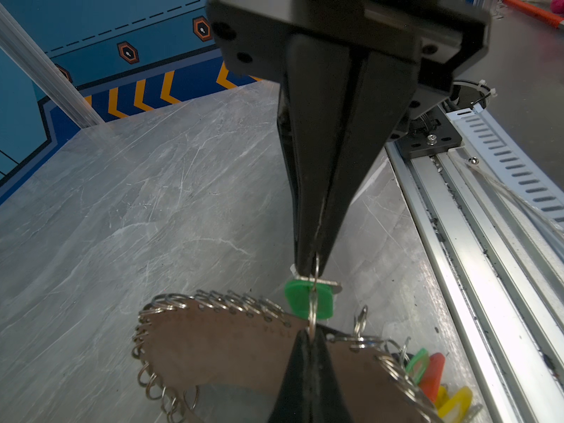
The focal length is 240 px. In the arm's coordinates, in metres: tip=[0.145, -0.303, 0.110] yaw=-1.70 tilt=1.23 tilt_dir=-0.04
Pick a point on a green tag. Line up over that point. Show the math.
Green tag: at (298, 288)
Spot straight below the gripper: (341, 387)
Error right in the image ≈ -0.001 m
Error up in the image ≈ 0.017 m
Image right, in the arm's axes = (cos(yaw), sin(yaw)) = (cos(-1.70), sin(-1.70)) = (-0.129, -0.992)
Image up, in the arm's axes = (-sin(yaw), cos(yaw)) = (0.992, -0.129)
Move = error right * image right + error up * image up = -0.001 * (-0.129, -0.992) + 0.017 * (0.992, -0.129) = (0.017, -0.001) m
New position = tip + move = (0.145, -0.303) + (0.017, -0.001) = (0.162, -0.304) m
Length of the move = sqrt(0.017^2 + (-0.001)^2) = 0.017 m
Lined up already (within 0.02 m)? 0.017 < 0.02, so yes
